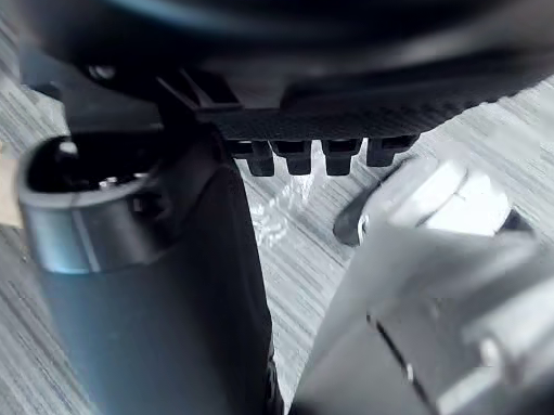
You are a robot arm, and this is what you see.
> Is the point at column 323, row 202 further back in the scene than the point at column 118, row 362? (Y/N)
Y
> Depth-wise, which is further back, the point at column 339, row 182 or the point at column 474, row 313?
point at column 339, row 182
> depth from camera for the point at column 401, row 319
In millimeters, please. Leave out the unit.
124
> What distance is the point at column 223, row 21 from the camera at? In millimeters, please. Leave out the unit.
44
> What's the camera's distance to the point at column 481, row 132? In millimeters, please. Leave out the unit.
547
